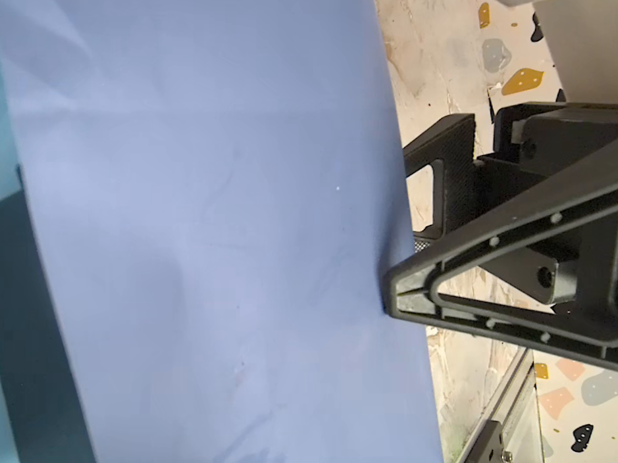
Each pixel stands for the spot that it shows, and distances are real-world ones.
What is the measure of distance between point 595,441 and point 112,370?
79.1 centimetres

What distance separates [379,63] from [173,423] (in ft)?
0.43

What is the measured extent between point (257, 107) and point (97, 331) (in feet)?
0.20

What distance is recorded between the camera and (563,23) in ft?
0.64

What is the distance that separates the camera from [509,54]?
0.67 m

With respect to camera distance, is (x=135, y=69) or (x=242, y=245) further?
(x=242, y=245)

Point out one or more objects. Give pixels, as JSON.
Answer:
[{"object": "box", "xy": [26, 358]}]

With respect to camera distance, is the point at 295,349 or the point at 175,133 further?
the point at 295,349

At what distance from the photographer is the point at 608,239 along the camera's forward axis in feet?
0.52

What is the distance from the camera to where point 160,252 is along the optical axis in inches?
2.90

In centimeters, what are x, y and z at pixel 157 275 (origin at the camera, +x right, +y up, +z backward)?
(-2.6, -0.7, -7.3)

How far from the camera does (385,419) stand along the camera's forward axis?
0.478 feet

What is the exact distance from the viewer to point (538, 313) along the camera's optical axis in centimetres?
16.6

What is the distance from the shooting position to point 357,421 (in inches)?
5.15

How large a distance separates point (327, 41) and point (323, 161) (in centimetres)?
3.3

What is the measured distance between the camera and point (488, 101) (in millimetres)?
618

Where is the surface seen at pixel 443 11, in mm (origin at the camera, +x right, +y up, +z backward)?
(115, 192, -498)

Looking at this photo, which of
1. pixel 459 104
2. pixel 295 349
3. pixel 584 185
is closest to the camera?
pixel 295 349
